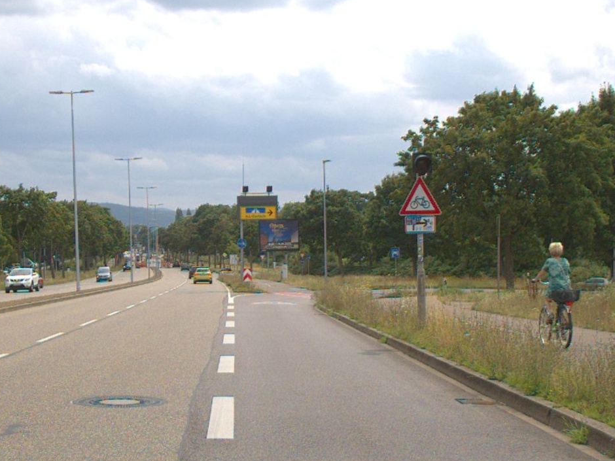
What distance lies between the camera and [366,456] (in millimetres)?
8591

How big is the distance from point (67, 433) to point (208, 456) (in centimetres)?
174

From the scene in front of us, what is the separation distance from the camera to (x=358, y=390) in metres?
13.3

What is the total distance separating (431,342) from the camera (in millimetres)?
18730

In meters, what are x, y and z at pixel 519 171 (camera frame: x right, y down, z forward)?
(12.90, -3.44, 66.43)

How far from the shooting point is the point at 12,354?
18.0 m

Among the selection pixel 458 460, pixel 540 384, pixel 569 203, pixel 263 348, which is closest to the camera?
pixel 458 460

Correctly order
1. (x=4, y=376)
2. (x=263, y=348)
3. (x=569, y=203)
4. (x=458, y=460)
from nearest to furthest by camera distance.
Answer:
(x=458, y=460)
(x=4, y=376)
(x=263, y=348)
(x=569, y=203)

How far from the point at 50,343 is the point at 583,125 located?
53059 millimetres

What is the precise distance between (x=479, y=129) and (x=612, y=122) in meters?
13.9

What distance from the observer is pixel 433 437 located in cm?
978

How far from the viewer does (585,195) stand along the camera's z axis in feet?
219

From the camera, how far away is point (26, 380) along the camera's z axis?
13868 mm

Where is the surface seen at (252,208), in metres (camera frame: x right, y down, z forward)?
(-3.60, -1.32, 68.27)

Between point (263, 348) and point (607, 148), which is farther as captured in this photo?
point (607, 148)

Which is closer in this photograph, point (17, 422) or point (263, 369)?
point (17, 422)

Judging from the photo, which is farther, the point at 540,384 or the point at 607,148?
the point at 607,148

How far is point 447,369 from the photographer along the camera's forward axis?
16.1 meters

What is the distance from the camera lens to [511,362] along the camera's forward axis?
13.3 meters

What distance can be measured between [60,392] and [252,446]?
4.40 meters

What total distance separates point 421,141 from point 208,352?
5349 cm

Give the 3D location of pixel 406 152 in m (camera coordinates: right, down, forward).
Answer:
(6.43, -4.86, 70.15)

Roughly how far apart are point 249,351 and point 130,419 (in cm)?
887
